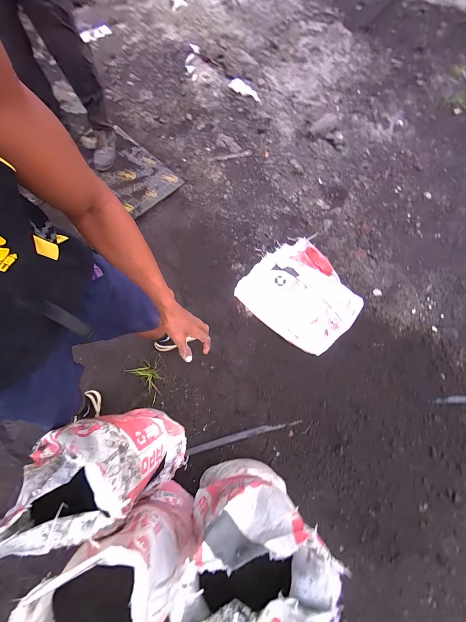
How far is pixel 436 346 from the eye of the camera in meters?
1.37

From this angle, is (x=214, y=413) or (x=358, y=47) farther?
(x=358, y=47)

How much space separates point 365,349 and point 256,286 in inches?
26.83

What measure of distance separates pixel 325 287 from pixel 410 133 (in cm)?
135.6

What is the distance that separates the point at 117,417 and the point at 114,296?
465 millimetres

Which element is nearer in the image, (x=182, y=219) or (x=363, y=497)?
(x=363, y=497)

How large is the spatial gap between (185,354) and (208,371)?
0.75 metres

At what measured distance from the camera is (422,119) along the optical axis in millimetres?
1786

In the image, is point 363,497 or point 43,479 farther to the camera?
point 363,497

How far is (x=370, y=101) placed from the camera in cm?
178.2

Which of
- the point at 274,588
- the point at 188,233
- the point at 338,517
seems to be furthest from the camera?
the point at 188,233

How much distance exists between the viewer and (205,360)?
129.1 cm

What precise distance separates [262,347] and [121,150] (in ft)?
4.99

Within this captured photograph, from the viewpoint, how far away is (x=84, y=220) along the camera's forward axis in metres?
0.37

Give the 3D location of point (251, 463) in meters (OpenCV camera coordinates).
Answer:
(0.075, 0.625, 1.024)

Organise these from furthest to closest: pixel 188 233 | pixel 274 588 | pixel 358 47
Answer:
pixel 358 47 > pixel 188 233 > pixel 274 588

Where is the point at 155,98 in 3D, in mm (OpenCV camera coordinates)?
(-543, -1493, 1750)

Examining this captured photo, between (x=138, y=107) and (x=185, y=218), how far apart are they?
3.041ft

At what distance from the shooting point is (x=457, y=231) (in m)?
1.53

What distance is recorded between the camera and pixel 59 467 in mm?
645

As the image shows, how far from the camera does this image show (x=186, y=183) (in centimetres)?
152.7

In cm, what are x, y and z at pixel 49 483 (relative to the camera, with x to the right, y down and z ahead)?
(-45.3, 42.7, 61.6)

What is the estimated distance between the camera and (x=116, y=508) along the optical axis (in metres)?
0.52
